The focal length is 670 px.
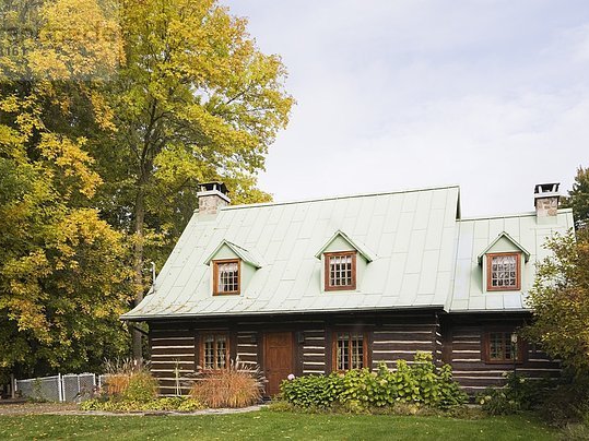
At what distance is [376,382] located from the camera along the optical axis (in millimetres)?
18216

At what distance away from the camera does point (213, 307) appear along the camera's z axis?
2144 centimetres

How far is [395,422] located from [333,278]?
600cm

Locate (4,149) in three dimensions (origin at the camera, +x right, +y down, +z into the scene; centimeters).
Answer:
(-964, -238, 2225)

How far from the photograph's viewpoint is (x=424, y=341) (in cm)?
1923

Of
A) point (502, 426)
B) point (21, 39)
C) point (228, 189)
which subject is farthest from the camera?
point (228, 189)

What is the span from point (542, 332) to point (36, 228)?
52.8 feet

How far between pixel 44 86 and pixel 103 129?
2935 millimetres

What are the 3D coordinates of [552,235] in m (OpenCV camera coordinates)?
(8.15, 0.47, 21.45)

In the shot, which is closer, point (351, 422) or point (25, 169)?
point (351, 422)

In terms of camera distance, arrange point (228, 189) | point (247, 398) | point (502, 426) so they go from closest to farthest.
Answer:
point (502, 426) → point (247, 398) → point (228, 189)

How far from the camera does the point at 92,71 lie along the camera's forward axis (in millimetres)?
24491

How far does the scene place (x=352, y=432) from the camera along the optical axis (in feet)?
47.2

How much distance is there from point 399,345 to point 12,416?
10993 millimetres

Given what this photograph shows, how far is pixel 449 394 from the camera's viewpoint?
18.3 metres

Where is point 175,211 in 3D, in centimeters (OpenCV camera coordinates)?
(-555, -43, 3126)

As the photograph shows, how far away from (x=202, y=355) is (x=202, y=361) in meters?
0.21

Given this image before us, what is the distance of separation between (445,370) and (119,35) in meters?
16.9

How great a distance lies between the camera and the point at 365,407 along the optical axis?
17898mm

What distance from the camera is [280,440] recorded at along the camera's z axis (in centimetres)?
1375

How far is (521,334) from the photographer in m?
17.6

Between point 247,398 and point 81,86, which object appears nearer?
point 247,398

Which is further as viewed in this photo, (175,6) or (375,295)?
(175,6)
